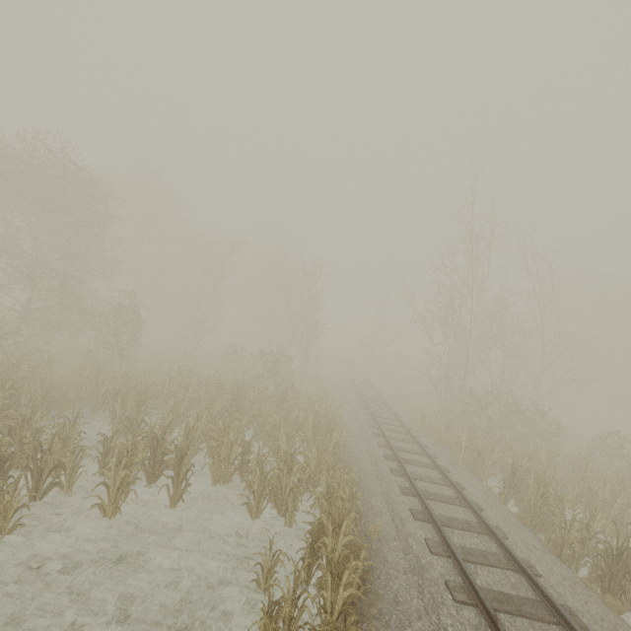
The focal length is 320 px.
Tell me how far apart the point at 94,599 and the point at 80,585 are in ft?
1.49

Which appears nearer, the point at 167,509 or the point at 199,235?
the point at 167,509

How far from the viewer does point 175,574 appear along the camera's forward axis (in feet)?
20.8

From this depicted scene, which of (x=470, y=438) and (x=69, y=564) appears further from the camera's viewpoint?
(x=470, y=438)

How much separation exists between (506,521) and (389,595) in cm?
571

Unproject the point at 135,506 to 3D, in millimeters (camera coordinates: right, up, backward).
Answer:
(-4558, -4833, -7992)

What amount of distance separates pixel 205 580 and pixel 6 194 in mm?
19505

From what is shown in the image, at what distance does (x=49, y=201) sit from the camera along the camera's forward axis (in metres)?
16.3

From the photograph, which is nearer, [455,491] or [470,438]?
[455,491]

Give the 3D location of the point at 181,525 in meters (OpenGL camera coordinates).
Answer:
(-3.26, -5.11, -7.69)

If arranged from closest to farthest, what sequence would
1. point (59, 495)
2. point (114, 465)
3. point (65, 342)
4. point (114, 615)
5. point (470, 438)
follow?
point (114, 615)
point (114, 465)
point (59, 495)
point (470, 438)
point (65, 342)

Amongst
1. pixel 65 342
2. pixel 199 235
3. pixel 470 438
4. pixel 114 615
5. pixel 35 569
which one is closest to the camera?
pixel 114 615

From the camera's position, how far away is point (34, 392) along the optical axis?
1052 cm

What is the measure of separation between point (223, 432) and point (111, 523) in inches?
138

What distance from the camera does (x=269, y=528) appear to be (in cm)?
817

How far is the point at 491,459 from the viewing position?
13.3 meters

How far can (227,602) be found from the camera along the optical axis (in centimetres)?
597

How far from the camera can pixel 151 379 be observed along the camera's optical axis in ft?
47.7

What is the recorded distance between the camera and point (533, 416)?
61.7 feet

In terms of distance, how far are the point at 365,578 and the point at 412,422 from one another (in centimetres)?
1246

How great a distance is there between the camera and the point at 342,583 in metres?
5.20
